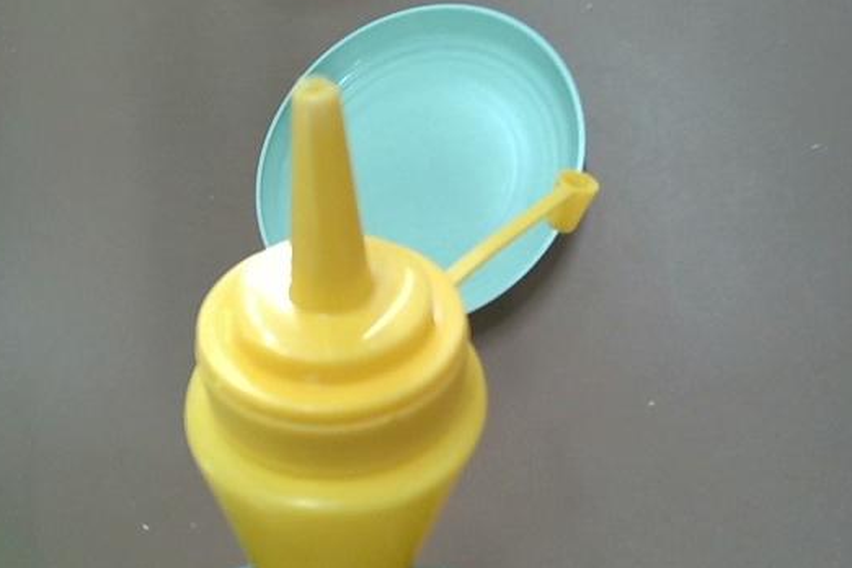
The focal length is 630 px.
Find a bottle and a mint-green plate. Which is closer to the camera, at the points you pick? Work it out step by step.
Bottle: pixel (335, 395), depth ≈ 7.9 cm
Mint-green plate: pixel (430, 134), depth ≈ 38.4 cm
Comparison: 7.9 < 38.4
Answer: bottle
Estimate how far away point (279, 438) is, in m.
0.079
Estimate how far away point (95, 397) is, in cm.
44.1
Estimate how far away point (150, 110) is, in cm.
48.2
